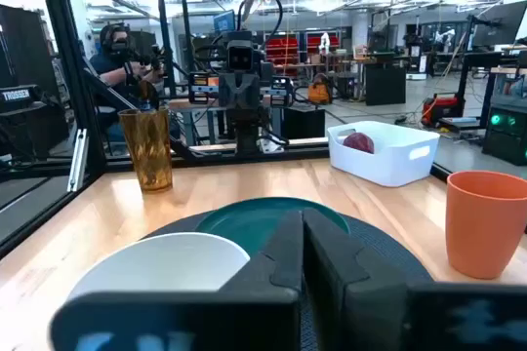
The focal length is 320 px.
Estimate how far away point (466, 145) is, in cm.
360.3
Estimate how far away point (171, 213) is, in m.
0.529
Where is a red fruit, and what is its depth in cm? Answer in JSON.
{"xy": [357, 140], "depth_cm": 67.2}
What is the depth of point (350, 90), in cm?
539.9
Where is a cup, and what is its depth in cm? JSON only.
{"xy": [476, 208], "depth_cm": 31.0}
